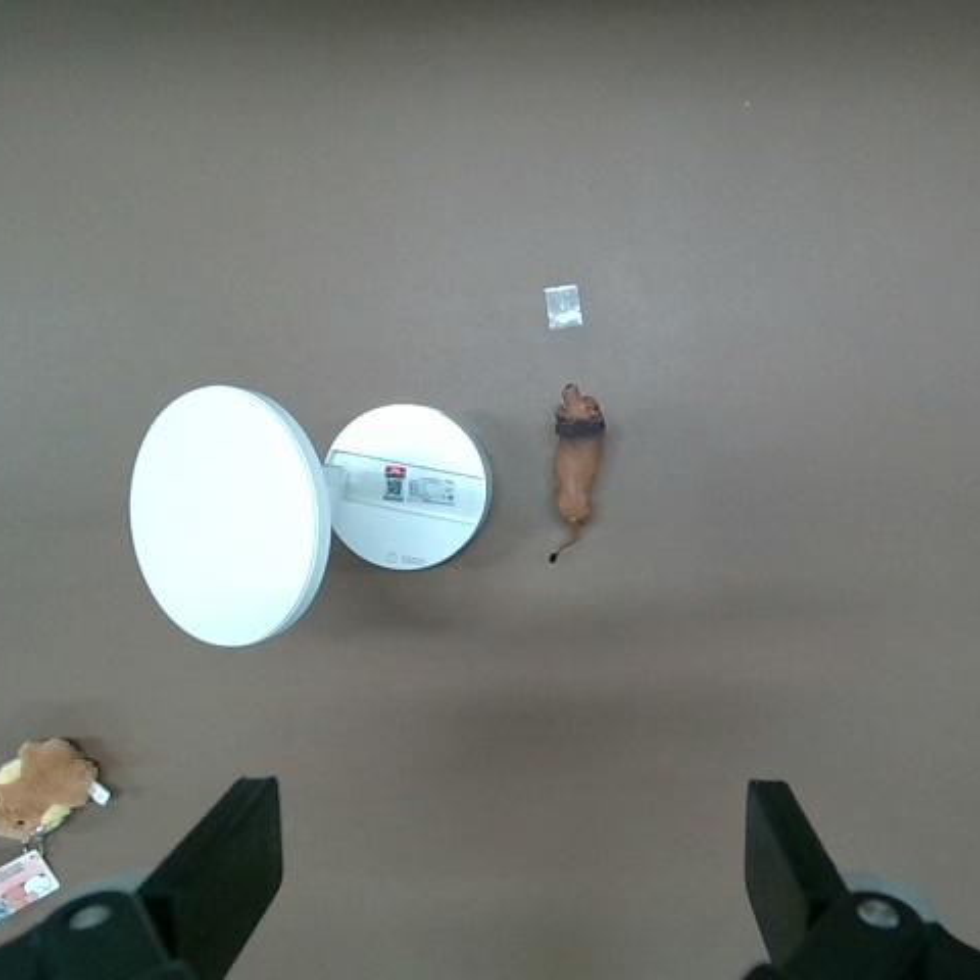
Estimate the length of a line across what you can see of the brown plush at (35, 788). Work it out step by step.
Real size ≈ 5.7 cm
Endpoints: (12, 762), (62, 818)
Size in pixels = √((62 - 12)² + (818 - 762)²) = 75 px
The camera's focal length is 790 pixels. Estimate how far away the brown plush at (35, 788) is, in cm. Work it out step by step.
Distance from the camera = focal length · real size / size in pixels = 790 · 5.7 / 75 = 60.0 cm
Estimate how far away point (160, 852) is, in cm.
62.0
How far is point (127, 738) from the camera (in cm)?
61.2
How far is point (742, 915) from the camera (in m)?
0.608
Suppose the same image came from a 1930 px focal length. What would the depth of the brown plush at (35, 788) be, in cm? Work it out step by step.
Distance from the camera = focal length · real size / size in pixels = 1930 · 5.7 / 75 = 146.7 cm
